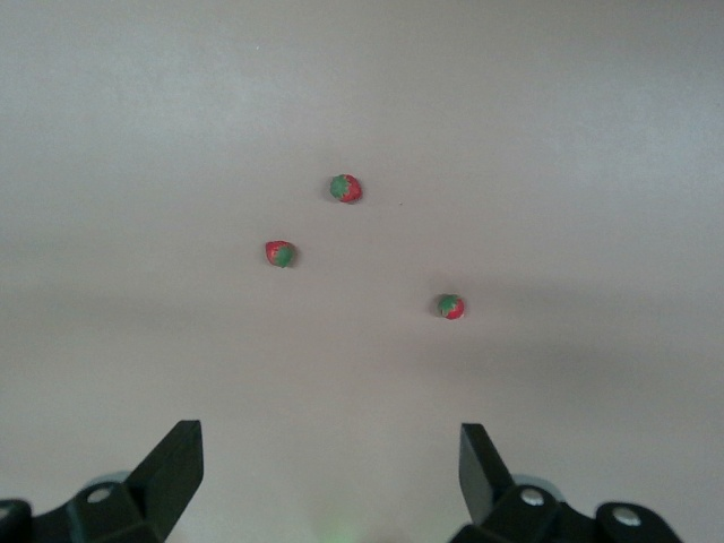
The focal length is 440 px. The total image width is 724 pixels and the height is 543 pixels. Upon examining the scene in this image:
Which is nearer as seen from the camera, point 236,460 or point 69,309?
point 69,309

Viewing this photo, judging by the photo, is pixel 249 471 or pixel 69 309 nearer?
pixel 69 309

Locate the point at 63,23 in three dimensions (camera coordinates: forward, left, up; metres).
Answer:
(0.504, 0.349, 0.290)

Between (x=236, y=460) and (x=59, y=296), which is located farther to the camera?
(x=236, y=460)

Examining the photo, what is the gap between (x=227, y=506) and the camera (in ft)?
2.15

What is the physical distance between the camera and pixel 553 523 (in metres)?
0.10

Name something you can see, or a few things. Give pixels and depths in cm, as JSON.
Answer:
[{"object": "berries", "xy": [281, 255], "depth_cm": 53.4}]

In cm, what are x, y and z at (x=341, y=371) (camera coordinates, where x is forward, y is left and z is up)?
(59.7, 3.2, -13.4)

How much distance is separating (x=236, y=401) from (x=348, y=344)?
0.18 m

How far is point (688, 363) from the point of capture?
579 millimetres

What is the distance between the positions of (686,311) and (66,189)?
0.81 meters

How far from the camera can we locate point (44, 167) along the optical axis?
0.54 m

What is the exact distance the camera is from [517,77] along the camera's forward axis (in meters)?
0.50

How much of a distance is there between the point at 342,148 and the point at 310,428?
384 millimetres

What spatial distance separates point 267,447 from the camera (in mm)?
629

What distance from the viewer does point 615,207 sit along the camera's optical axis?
0.53 meters

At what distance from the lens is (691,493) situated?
0.63m

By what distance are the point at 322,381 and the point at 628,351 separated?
411 mm
